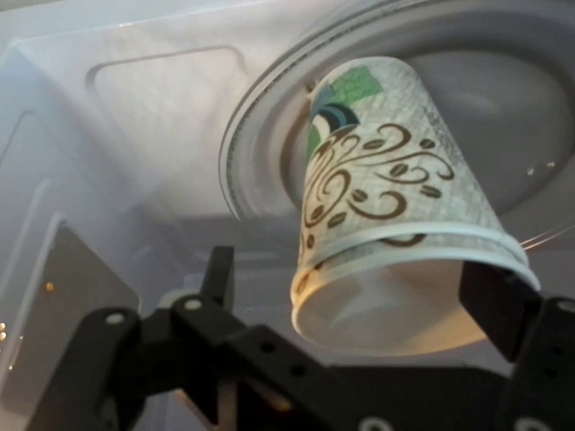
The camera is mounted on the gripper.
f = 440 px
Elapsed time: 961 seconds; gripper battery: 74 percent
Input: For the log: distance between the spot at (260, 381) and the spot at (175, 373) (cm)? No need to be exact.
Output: 4
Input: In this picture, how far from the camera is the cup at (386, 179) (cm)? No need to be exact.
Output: 16
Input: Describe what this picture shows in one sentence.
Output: A black gripper is next to patterned paper cups tipped over on a round glass plate inside what looks like a microwave.
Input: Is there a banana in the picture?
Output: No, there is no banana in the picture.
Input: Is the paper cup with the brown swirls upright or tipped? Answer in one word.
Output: Tipped
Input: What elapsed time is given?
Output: The elapsed time given is 961 seconds.
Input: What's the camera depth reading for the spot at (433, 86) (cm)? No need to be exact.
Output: 25
